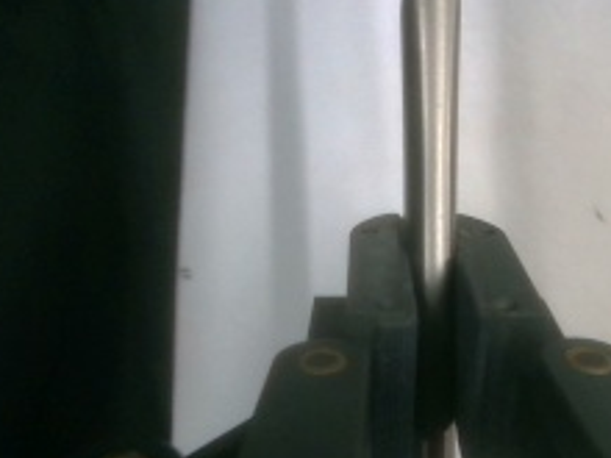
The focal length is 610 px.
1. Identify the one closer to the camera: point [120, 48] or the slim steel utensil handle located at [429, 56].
slim steel utensil handle located at [429, 56]
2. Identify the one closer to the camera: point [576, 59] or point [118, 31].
point [576, 59]
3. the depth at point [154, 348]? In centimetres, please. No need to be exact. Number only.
16
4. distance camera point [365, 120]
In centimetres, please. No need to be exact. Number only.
16
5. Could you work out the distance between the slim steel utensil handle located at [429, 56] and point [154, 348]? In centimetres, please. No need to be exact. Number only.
11
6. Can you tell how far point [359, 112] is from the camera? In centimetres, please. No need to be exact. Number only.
16
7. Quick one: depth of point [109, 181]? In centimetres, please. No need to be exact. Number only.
17
